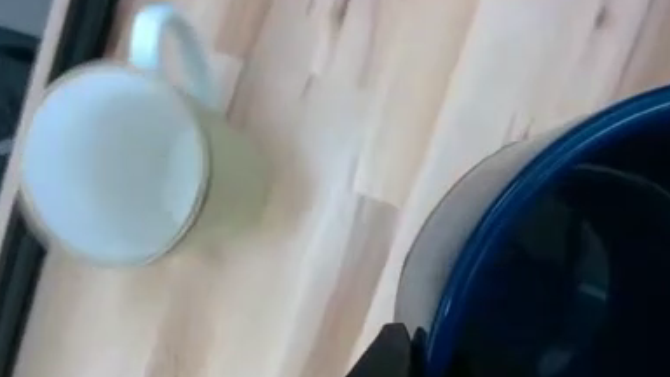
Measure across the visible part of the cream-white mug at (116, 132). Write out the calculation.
Actual size ≈ 8.9 cm
Opposite edges: (82, 66), (175, 244)
Size in pixels = √((175 - 82)² + (244 - 66)²) = 201 px
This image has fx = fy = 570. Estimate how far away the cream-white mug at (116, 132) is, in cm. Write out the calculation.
Depth = focal length × actual size / size in pixels = 570 × 8.9 / 201 = 25.2 cm
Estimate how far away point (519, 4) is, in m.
0.343
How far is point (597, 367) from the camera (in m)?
0.162
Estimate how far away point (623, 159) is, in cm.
14.2
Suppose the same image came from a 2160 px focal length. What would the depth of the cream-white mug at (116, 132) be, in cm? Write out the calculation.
Depth = focal length × actual size / size in pixels = 2160 × 8.9 / 201 = 95.6 cm
